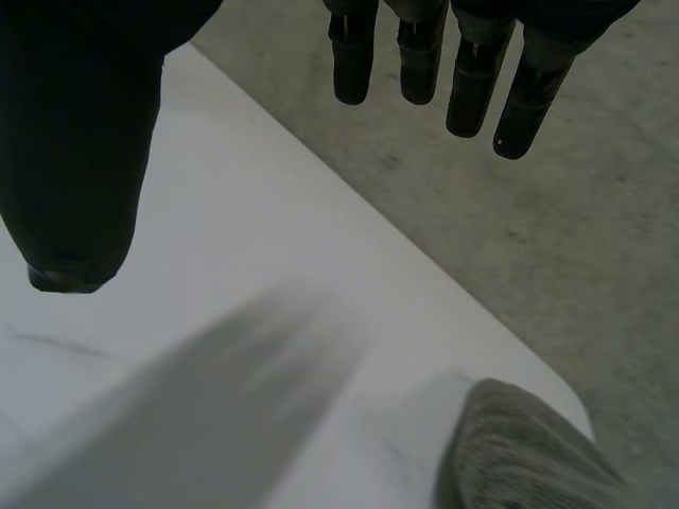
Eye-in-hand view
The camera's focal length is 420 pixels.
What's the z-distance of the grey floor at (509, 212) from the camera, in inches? 23.0 inches
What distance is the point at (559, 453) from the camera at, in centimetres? 27.3 centimetres
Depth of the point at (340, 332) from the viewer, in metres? 0.351 metres
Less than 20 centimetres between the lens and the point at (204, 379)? nope
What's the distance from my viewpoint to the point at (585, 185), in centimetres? 54.1 centimetres
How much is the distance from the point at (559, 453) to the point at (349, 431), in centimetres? 13.9 centimetres
